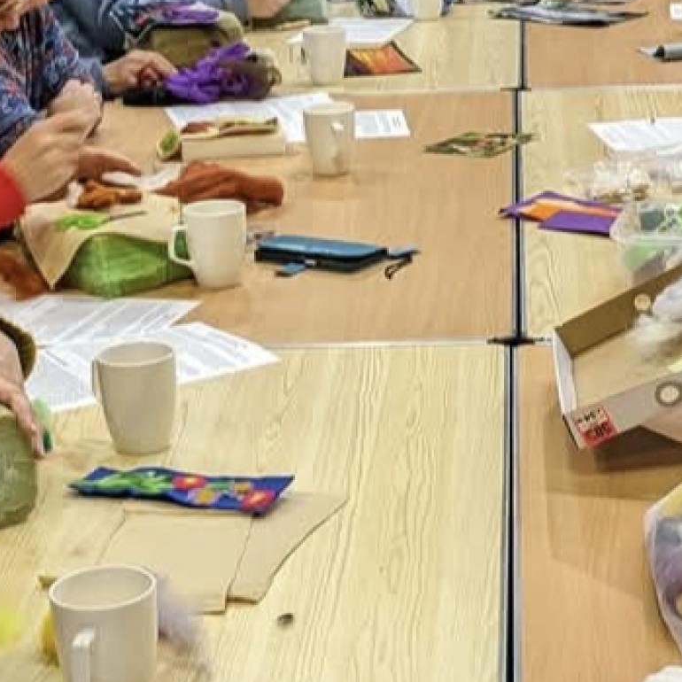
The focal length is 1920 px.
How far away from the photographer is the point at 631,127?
9.83 ft

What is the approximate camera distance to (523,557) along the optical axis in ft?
5.37

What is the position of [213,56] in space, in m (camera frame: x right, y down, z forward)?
(-0.23, -0.51, 3.47)

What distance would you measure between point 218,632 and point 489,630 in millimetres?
216

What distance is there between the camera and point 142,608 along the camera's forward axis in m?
1.40

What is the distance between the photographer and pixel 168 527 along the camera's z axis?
1726mm

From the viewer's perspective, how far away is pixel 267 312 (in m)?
2.29

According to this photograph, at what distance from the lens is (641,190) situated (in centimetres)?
265

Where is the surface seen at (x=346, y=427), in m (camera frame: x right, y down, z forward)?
(0.01, 0.09, 1.93)

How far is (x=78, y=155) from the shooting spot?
8.65 feet

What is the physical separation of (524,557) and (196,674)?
1.04 ft

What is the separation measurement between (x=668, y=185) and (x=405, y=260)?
0.45m

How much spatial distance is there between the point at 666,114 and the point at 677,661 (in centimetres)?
179

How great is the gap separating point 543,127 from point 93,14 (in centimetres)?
114

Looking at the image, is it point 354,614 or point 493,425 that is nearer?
point 354,614

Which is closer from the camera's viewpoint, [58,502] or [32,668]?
[32,668]

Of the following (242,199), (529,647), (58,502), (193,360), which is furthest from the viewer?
(242,199)

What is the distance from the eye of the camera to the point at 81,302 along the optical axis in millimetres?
2365

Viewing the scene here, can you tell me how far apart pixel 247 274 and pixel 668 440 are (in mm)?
776

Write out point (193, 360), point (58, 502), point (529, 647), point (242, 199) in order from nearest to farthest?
point (529, 647), point (58, 502), point (193, 360), point (242, 199)

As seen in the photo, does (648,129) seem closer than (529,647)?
No

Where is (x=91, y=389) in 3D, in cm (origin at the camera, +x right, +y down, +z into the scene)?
(-26, 5, 205)

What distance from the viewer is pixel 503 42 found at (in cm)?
387
